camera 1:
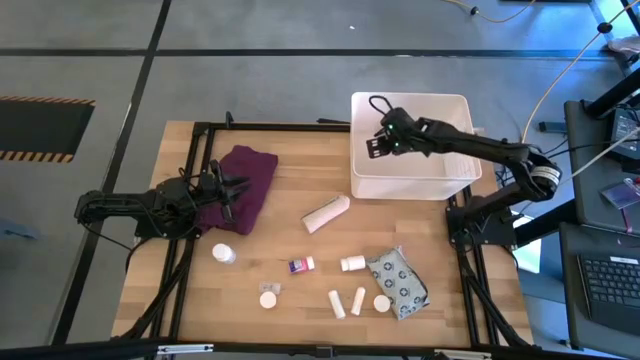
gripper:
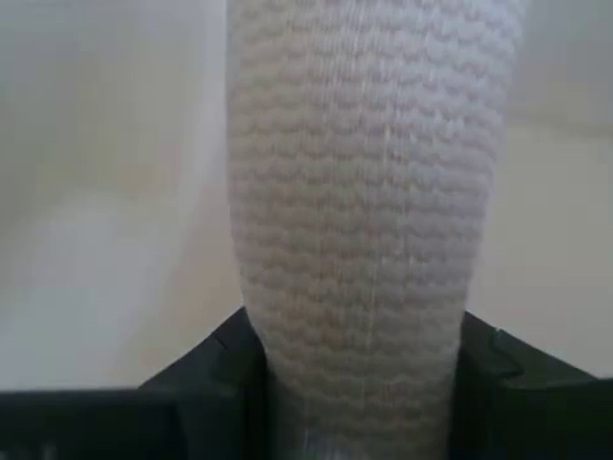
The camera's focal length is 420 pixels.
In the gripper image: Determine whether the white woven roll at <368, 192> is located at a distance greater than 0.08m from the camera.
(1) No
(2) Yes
1
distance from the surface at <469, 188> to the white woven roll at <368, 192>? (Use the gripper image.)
0.018m.
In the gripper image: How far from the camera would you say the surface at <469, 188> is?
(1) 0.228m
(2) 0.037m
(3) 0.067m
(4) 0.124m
3
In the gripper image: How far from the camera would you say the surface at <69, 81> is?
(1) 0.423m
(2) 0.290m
2
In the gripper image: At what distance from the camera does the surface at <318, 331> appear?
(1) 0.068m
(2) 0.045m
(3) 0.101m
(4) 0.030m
1
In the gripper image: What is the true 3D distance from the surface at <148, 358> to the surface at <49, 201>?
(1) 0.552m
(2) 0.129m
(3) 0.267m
2
